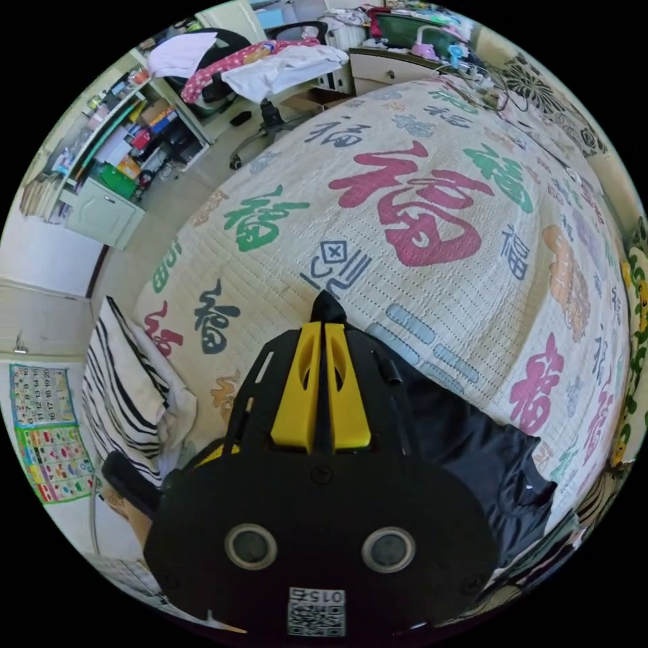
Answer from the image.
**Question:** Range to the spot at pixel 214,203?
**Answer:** 25.9 cm

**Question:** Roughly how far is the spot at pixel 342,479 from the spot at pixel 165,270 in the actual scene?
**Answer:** 38.5 cm

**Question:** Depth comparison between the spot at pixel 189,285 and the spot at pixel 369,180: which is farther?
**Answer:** The spot at pixel 189,285

